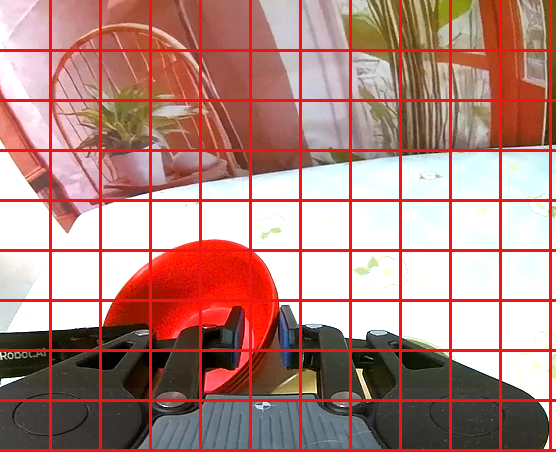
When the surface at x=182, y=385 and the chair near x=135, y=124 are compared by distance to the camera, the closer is the surface at x=182, y=385.
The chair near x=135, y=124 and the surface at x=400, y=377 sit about 55.6 cm from each other.
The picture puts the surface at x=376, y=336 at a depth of 8.6 cm.
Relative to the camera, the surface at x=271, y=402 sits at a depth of 5.5 cm.
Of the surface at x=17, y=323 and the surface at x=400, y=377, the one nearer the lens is the surface at x=400, y=377.
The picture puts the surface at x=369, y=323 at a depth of 19.9 cm.
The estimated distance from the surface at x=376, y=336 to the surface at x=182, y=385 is 6.0 cm.
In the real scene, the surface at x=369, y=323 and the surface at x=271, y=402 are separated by 16.3 cm, point to point.
